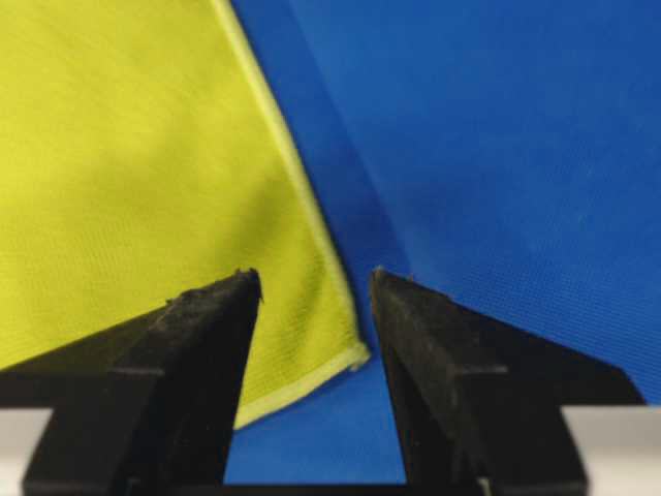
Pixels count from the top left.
measured depth of the spot at (x=528, y=358): 0.094 m
camera-to-spot at (x=357, y=407) distance: 0.228 m
depth of the spot at (x=564, y=388): 0.083 m
